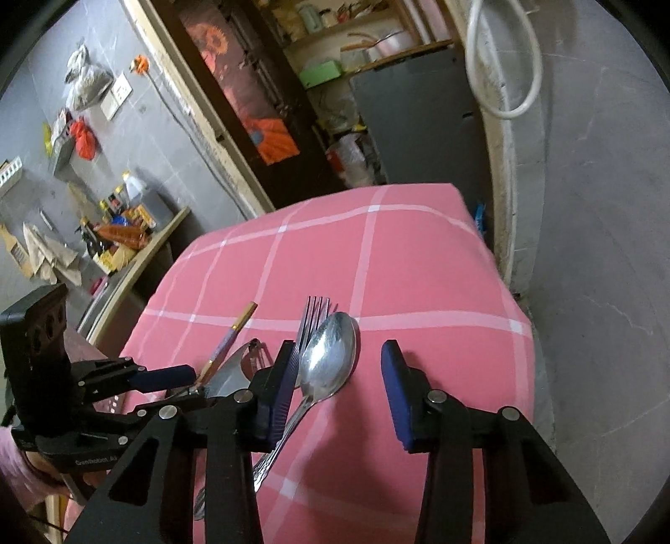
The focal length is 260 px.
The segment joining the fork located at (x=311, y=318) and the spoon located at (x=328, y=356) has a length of 1.5in.
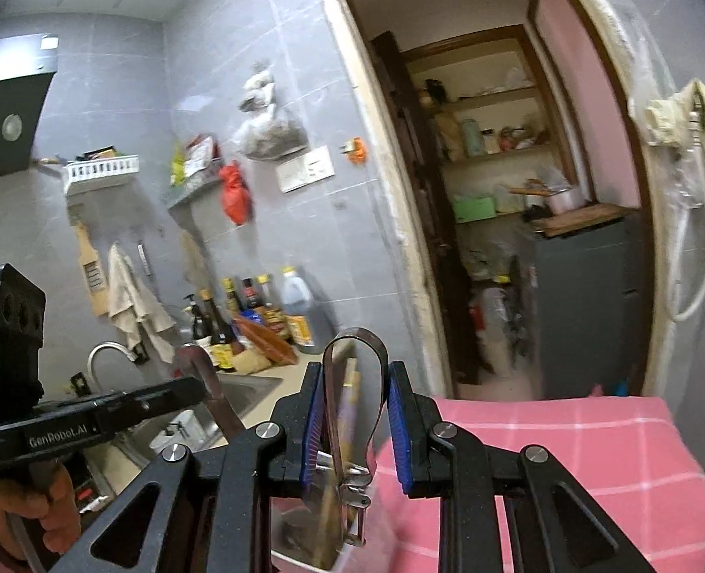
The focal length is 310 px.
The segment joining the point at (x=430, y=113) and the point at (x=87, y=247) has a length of 76.0in.
